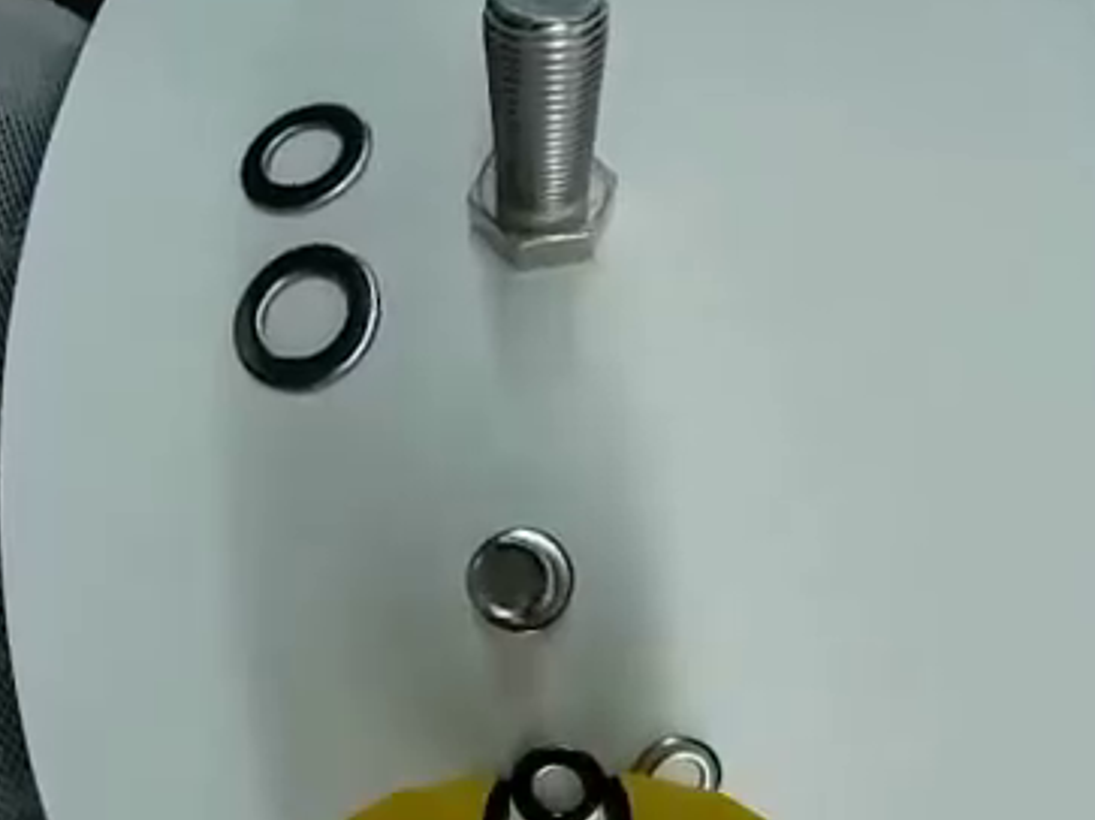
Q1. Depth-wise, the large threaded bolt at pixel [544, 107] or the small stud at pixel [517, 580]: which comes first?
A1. The large threaded bolt

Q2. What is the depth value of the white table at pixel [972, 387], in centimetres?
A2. 13.0 centimetres

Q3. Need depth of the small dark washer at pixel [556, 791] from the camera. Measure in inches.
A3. 4.7 inches

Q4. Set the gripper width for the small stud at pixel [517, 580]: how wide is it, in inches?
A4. 0.8 inches

